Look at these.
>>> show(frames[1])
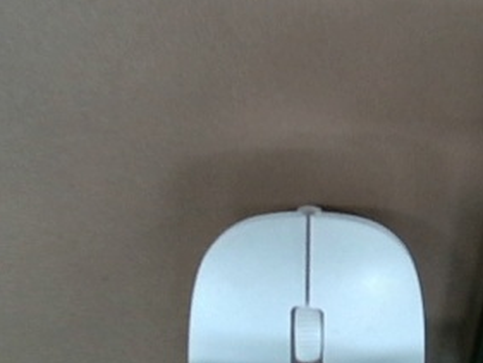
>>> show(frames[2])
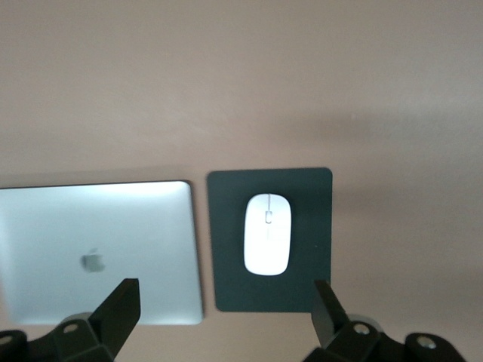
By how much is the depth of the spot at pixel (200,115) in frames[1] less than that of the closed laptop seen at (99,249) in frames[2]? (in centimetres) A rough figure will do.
25 centimetres
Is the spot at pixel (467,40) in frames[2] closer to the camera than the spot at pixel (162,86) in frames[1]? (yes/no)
no
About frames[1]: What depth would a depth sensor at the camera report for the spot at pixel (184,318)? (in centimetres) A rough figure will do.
18 centimetres
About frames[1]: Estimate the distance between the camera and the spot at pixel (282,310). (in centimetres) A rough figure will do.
15 centimetres
